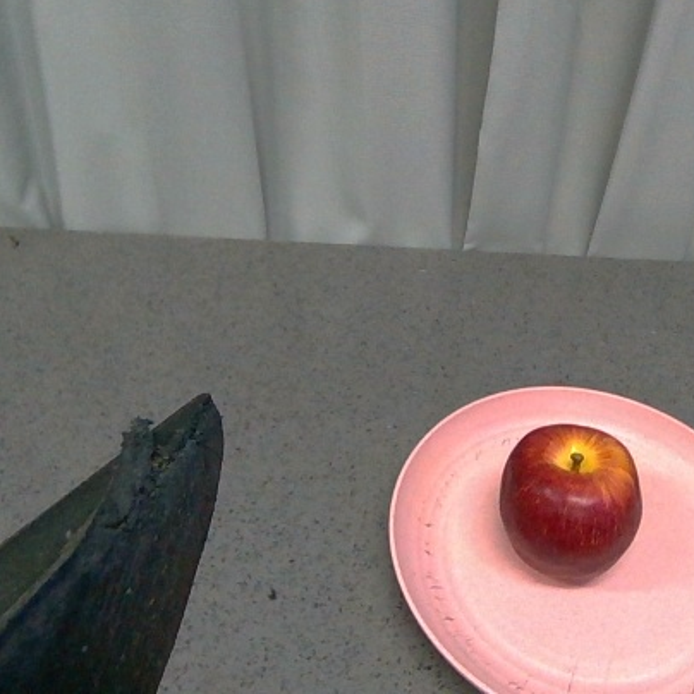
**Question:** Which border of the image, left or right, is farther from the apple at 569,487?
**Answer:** left

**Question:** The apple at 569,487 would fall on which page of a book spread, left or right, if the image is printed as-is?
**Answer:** right

